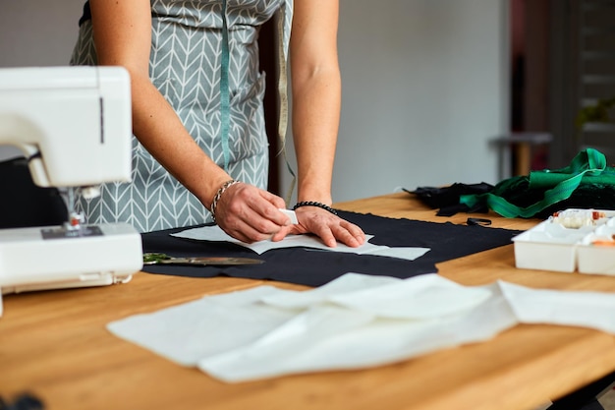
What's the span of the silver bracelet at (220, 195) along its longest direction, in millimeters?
67
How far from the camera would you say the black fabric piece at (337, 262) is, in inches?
71.1
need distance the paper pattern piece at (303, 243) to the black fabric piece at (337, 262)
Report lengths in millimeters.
157
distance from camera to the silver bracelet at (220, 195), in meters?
1.993
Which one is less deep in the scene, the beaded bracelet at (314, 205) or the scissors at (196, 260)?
scissors
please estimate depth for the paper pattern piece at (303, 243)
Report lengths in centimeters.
195.3
